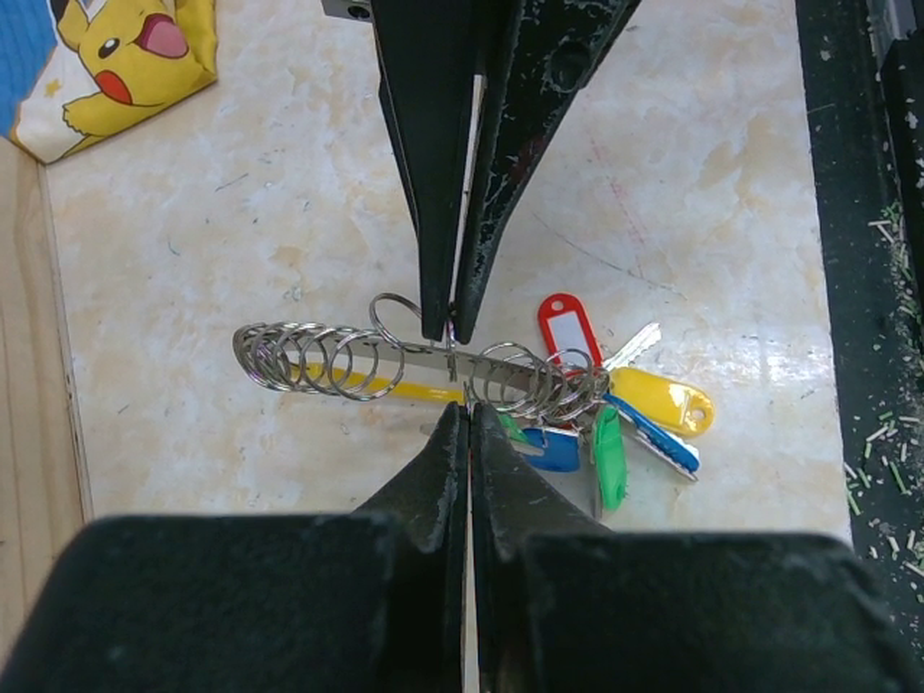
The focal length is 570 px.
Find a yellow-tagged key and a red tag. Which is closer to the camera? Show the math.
Yellow-tagged key: pixel (674, 404), depth ≈ 24.2 cm
Red tag: pixel (563, 316), depth ≈ 27.0 cm
Depths: 24.2 < 27.0
Closer to the camera: yellow-tagged key
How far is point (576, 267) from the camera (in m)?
0.28
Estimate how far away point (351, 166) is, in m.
0.34
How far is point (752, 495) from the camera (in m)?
0.23
